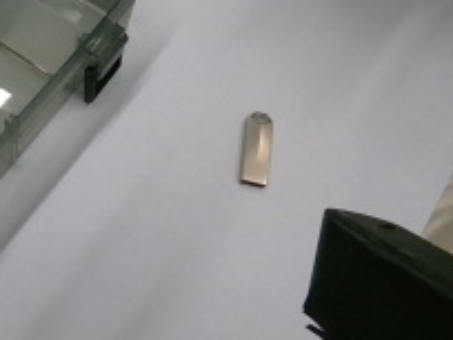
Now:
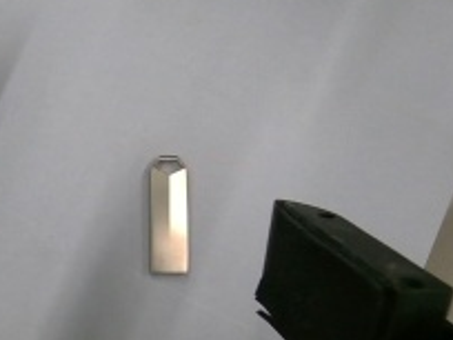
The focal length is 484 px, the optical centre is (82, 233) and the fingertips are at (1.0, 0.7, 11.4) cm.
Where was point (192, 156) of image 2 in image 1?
[275, 118]
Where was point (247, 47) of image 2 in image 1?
[316, 65]
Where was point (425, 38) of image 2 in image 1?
[434, 84]
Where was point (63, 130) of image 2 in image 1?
[194, 85]
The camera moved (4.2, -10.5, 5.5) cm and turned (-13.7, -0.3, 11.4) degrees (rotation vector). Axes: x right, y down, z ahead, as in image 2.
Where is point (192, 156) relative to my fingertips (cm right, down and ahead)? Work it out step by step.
In image 1: (275, 118)
Lens distortion: small
Without the rotation = (275, 118) rotated by (13.7, 0.3, -11.4) degrees = (256, -56)
Disparity in y = -56 − 156 = -212 px
Pixels from centre = -56 − 233 = -289 px
Depth = (focal length × move down − pixels from centre × move ahead) ÷ disparity = (484 × (-10.5) − (-289) × 5.5) ÷ (-212) = (-5082 − (-1589.5)) ÷ (-212) = -3492.5 ÷ (-212) = 16.5 cm
Right of the camera = (x − centre x) × depth ÷ focal length = (192 − 82) × 16.5 ÷ 484 = 3.8 cm
Down from the camera = (y − centre y) × depth ÷ focal length = (156 − 233) × 16.5 ÷ 484 = -2.6 cm
From the fingertips = (right, down, depth) − fingertips = (3.8, -2.6, 16.5) − (1.0, 0.7, 11.4) = (2.8, -3.3, 5.1) cm
Would closing now pinch that exact spot? no
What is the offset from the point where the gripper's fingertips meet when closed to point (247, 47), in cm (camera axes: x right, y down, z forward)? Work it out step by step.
In image 1: (316, 65)
Lens distortion: small
Without the rotation = (316, 65) rotated by (13.7, 0.3, -11.4) degrees = (296, -132)
Disparity in y = -132 − 47 = -179 px
Pixels from centre = -132 − 233 = -365 px
Depth = (focal length × move down − pixels from centre × move ahead) ÷ disparity = (484 × (-10.5) − (-365) × 5.5) ÷ (-179) = (-5082 − (-2007.5)) ÷ (-179) = -3074.5 ÷ (-179) = 17.2 cm
Right of the camera = (x − centre x) × depth ÷ focal length = (247 − 82) × 17.2 ÷ 484 = 5.9 cm
Down from the camera = (y − centre y) × depth ÷ focal length = (47 − 233) × 17.2 ÷ 484 = -6.6 cm
From the fingertips = (right, down, depth) − fingertips = (5.9, -6.6, 17.2) − (1.0, 0.7, 11.4) = (4.9, -7.3, 5.8) cm
Would closing now pinch that exact spot? no
